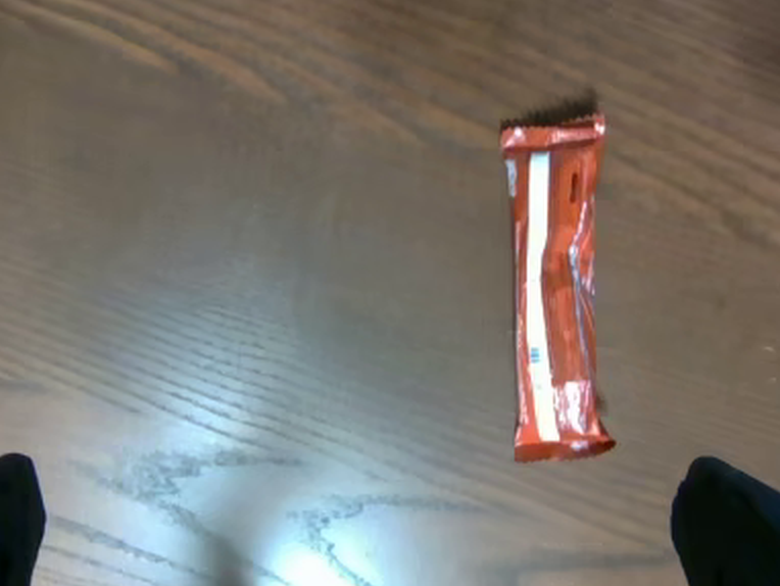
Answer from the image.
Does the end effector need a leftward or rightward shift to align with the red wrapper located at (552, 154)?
Going by the photo, right.

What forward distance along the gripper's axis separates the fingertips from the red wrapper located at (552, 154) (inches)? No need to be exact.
It's 10 in.

